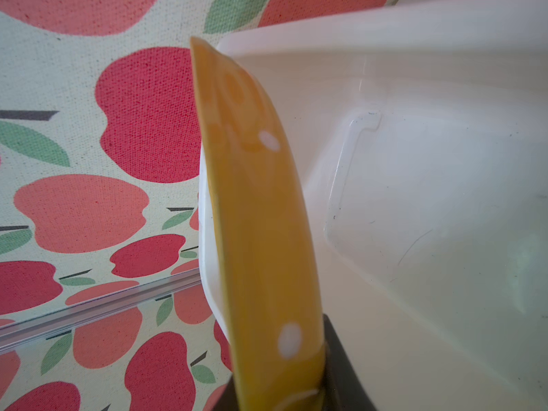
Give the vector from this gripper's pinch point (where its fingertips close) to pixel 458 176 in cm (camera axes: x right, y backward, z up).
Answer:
(14.4, -7.9, 6.9)

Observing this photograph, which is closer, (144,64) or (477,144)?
(477,144)

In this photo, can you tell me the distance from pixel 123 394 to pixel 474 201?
707mm

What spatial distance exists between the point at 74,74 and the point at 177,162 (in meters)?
0.137

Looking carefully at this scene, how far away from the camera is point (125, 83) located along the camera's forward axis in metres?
0.219

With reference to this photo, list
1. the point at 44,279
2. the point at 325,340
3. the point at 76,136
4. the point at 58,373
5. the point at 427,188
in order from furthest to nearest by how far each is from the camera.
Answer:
the point at 58,373 > the point at 44,279 > the point at 76,136 > the point at 427,188 > the point at 325,340

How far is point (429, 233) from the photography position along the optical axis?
0.657ft

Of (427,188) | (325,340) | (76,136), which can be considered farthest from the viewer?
(76,136)

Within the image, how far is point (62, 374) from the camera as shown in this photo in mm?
511

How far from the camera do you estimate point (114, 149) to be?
0.892 ft

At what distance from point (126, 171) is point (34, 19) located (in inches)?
6.28

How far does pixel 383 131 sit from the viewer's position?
208mm

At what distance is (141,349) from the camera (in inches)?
22.89

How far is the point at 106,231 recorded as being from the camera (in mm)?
386

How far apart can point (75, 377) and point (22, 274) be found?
0.264 m

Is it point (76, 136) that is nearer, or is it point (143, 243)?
point (76, 136)

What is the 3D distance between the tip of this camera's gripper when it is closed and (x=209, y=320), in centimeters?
66.0

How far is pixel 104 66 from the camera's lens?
0.666 ft

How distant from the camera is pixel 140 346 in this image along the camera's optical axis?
0.584 metres

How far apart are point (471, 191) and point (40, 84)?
35.6 centimetres

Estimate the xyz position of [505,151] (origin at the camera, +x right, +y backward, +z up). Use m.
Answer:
(0.165, -0.149, 0.036)

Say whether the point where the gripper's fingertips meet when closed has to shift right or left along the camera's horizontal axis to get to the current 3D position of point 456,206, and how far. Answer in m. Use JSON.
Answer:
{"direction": "right", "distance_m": 0.146}

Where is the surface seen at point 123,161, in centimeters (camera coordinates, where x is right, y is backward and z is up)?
(-18.0, -29.0, 5.1)

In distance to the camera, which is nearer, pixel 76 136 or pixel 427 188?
pixel 427 188

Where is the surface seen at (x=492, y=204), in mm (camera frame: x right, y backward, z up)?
(167, -163, 0)

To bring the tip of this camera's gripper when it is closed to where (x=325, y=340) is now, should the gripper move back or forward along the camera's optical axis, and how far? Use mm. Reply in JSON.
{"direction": "back", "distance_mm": 20}

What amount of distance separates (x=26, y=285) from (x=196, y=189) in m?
0.316
